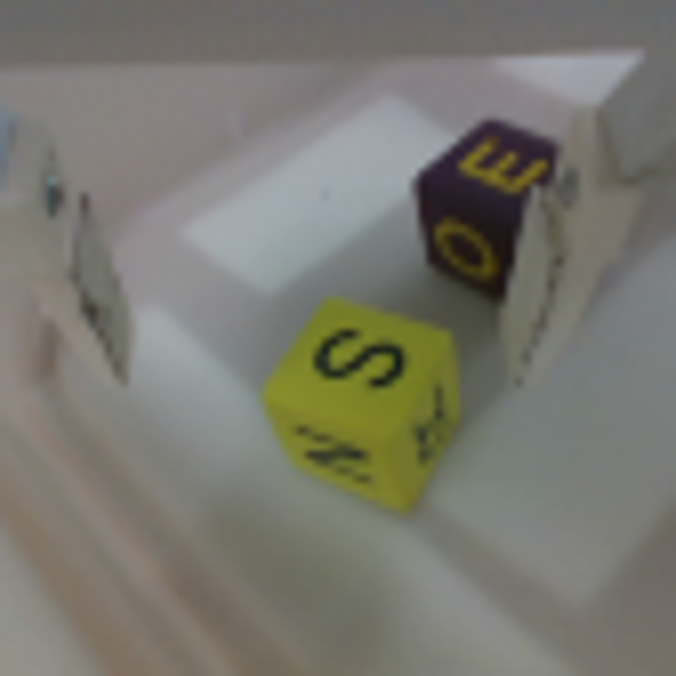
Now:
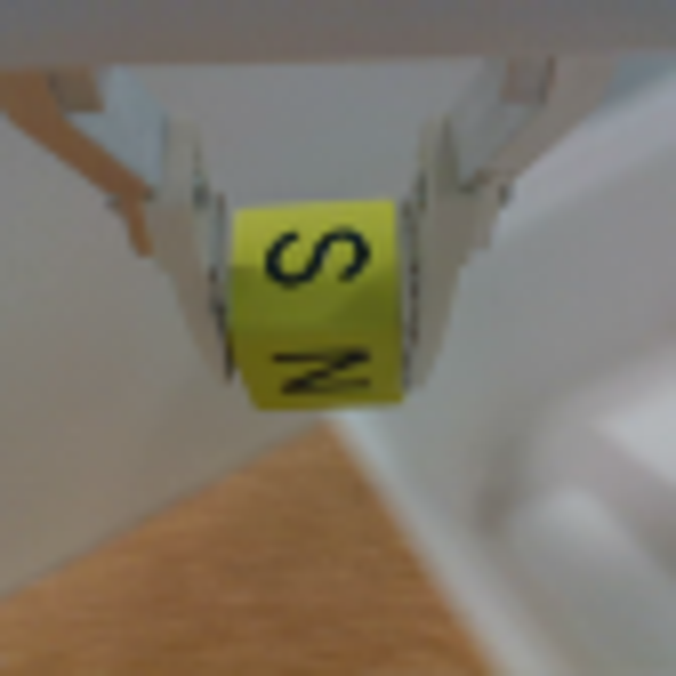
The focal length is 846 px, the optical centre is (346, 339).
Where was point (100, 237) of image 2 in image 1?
out of view
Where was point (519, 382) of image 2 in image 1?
[101, 195]
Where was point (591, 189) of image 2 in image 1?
out of view
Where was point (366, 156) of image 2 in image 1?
out of view
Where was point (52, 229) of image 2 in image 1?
out of view
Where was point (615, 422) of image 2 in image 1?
[219, 234]
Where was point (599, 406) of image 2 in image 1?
[201, 217]
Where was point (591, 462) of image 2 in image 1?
[193, 282]
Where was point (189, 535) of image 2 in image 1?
out of view
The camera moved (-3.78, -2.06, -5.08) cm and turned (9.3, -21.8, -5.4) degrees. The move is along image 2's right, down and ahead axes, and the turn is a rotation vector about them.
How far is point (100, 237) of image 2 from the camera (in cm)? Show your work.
In image 1: out of view, so can't triangulate
Depth ≈ 32.0 cm
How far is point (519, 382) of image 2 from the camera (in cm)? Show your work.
In image 1: (101, 195)
Lens distortion: small
Corrected for the turn = (101, 195) rotated by (-9.3, 21.8, 5.4) degrees = (439, 331)
Shift in x = 439 − 519 = -80 px
Pixels from centre = 439 − 346 = 93 px
Depth = (focal length × move right − pixels from centre × move ahead) / shift = (846 × (-3.78) − 93 × (-5.08)) / (-80) = (-3197.88 − (-472.44)) / (-80) = -2725.44 / (-80) = 34.1 cm
